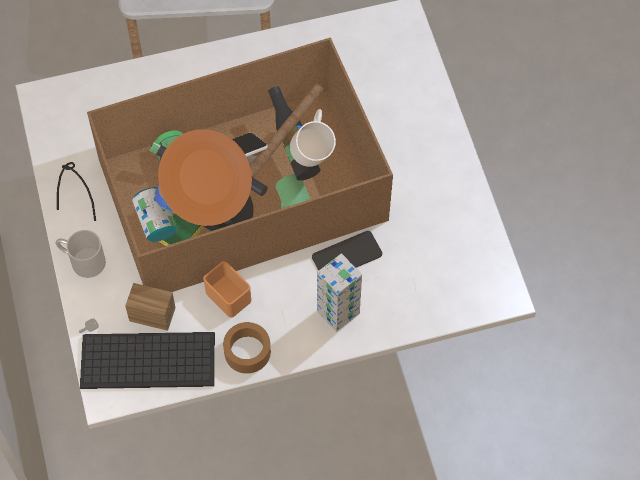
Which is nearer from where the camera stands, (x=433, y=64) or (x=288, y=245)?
(x=288, y=245)

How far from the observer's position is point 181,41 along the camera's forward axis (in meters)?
4.715

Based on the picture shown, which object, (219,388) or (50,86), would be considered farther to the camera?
(50,86)

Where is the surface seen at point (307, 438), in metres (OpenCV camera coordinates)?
(-0.034, 0.544, 4.113)

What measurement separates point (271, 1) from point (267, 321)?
3.779 feet

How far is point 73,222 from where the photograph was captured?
357.4cm

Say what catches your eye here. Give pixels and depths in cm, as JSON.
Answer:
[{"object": "phone", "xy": [352, 248], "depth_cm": 353.5}, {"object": "bin", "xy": [227, 289], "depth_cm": 349.1}]

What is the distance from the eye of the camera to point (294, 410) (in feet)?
13.617

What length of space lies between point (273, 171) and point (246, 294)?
1.198 ft

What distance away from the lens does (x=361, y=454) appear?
409.2 cm

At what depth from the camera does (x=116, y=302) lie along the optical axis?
11.412 ft

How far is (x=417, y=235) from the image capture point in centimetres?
356.1

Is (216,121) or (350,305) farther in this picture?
(216,121)

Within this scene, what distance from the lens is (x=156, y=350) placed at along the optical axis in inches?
134.17

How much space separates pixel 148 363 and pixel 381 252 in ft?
1.982

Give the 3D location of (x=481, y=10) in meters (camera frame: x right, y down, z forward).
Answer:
(0.513, -0.730, 4.774)

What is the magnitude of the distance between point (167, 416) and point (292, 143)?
105.8 cm

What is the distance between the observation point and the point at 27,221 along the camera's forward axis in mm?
4420
